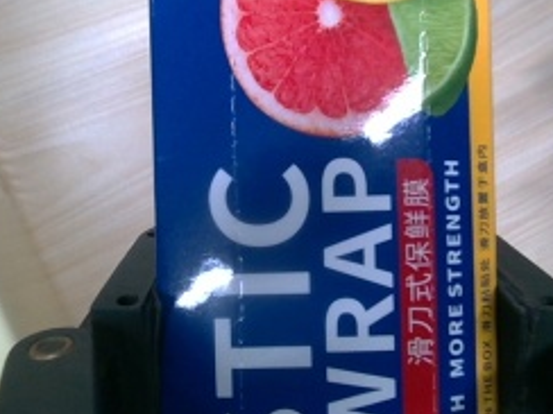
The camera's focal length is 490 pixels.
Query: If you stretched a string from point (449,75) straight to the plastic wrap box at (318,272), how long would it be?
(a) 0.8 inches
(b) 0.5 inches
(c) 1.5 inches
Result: (c)
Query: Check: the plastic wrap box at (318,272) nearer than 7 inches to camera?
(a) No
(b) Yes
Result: (b)
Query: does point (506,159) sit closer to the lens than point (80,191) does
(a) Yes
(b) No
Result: (b)
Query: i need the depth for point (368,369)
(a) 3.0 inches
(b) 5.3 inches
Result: (a)
